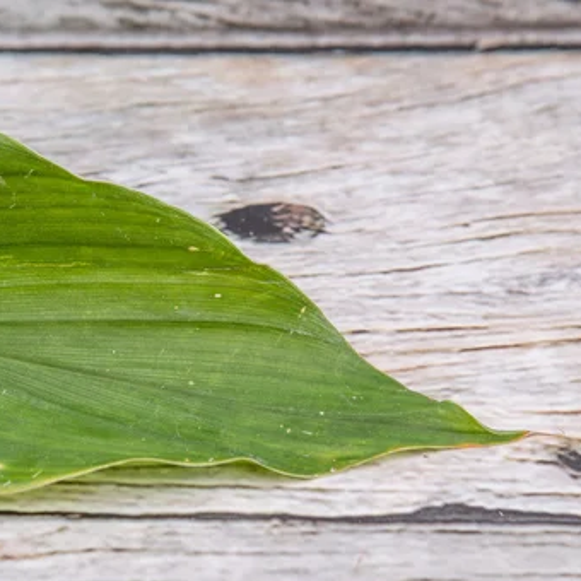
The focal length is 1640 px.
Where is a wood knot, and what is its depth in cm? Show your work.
Position in the image: (272, 223)
Opposite edges: (216, 223), (325, 223)
Size in the image = 325 - 216 = 109 px
Actual size: about 2.0 cm
Distance = focal length * actual size / size in the image = 1640 * 2.0 / 109 = 30.1 cm
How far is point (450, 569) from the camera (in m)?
0.241
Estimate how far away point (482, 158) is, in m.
0.318
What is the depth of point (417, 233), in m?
0.298
